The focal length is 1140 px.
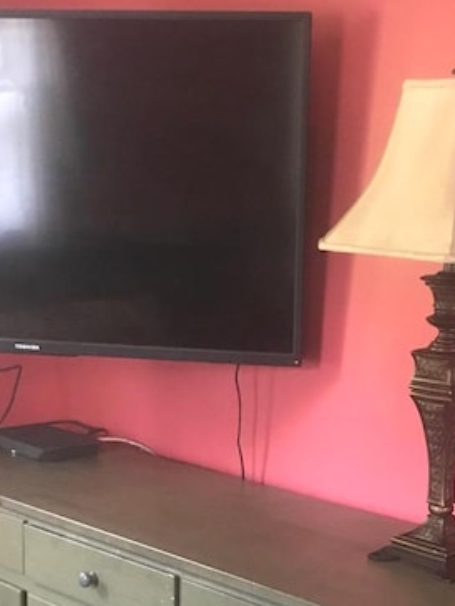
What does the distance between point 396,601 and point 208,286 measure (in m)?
0.88

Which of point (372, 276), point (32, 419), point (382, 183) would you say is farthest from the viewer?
point (32, 419)

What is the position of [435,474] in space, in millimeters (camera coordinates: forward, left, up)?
(1900, -351, -287)

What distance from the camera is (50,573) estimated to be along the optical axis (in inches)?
87.5

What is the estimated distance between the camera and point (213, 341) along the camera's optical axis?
237 centimetres

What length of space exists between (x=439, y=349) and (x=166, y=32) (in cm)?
91

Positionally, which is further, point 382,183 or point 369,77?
point 369,77

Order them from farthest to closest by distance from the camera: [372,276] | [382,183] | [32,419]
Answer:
[32,419]
[372,276]
[382,183]

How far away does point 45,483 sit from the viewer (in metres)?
2.40

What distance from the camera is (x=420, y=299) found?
2.18 meters

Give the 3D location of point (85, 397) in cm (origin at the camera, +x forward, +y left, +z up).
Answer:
(294, 36, -24)

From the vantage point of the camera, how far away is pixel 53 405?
3059 millimetres

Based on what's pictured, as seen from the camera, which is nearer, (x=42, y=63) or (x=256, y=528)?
(x=256, y=528)

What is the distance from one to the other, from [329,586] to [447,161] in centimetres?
68

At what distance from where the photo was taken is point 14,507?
2.29m

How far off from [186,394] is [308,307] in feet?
1.42

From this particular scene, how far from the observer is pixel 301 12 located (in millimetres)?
2273

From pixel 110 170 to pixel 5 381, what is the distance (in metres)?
1.00

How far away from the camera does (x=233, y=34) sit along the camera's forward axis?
2.31 meters

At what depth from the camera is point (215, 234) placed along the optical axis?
2.35 meters

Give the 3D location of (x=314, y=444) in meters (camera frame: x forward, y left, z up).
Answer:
(2.38, -0.18, -0.30)

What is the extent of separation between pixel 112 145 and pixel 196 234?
27 centimetres
